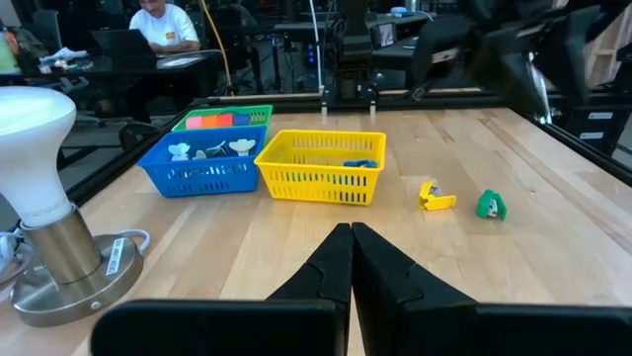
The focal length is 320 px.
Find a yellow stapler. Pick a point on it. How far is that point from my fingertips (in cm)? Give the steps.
Where the fingertips would meet: pixel (348, 237), depth ~ 11.0 cm
Yellow stapler: pixel (433, 202), depth ~ 36.4 cm
Forward = object depth - fingertip depth = 36.4 - 11.0 = 25.4 cm
Right of the fingertips ~ 12.0 cm
Down from the fingertips ~ 0.5 cm
Distance = sqrt(forward**2 + right**2 + down**2) = sqrt(25.4**2 + 12.0**2 + 0.5**2) = 28.1 cm
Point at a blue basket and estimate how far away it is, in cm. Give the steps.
Pixel: (222, 174)
Opposite edges: (141, 166), (254, 158)
Apparent size = sqrt((254 - 141)**2 + (166 - 158)**2) = 113 px
True size ~ 13.8 cm
Depth = focal length * true size / apparent size = 320 * 13.8 / 113 = 39.1 cm
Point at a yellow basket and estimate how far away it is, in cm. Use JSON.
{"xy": [310, 178], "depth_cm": 37.2}
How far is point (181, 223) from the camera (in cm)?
37.1
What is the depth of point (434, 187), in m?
0.40
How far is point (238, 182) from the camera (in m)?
0.42
